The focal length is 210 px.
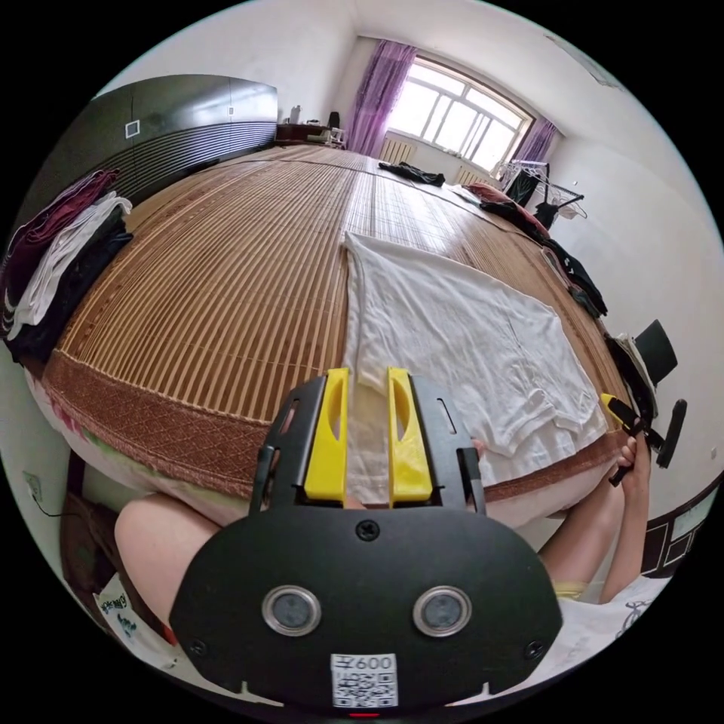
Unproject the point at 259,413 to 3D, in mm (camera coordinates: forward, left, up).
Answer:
(189, 102, -41)

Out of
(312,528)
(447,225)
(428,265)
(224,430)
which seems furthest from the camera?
(447,225)

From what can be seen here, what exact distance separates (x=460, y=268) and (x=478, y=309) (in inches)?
4.85

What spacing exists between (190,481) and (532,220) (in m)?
1.959

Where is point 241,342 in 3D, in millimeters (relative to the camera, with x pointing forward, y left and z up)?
(219, 140, 31)

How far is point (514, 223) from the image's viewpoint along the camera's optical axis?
1.025 metres

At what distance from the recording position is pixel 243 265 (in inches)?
10.91

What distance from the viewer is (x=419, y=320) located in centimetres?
30.4

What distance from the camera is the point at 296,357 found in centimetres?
22.9

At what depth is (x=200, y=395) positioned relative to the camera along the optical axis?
0.176m

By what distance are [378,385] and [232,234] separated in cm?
38.5

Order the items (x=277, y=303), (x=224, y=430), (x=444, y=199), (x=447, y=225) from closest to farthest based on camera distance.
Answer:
(x=224, y=430) < (x=277, y=303) < (x=447, y=225) < (x=444, y=199)

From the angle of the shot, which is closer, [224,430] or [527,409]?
[224,430]

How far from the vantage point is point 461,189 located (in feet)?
4.157

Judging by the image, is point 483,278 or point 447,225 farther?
point 447,225

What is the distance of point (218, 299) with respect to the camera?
235mm

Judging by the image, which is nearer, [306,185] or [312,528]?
[312,528]

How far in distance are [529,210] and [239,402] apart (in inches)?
147.08

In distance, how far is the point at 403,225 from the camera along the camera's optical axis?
19.98 inches

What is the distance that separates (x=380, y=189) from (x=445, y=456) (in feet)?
3.060

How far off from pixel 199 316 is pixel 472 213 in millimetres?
1264

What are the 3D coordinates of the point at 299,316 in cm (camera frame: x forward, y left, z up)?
(25.8, 8.3, 6.8)

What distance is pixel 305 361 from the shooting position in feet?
0.754
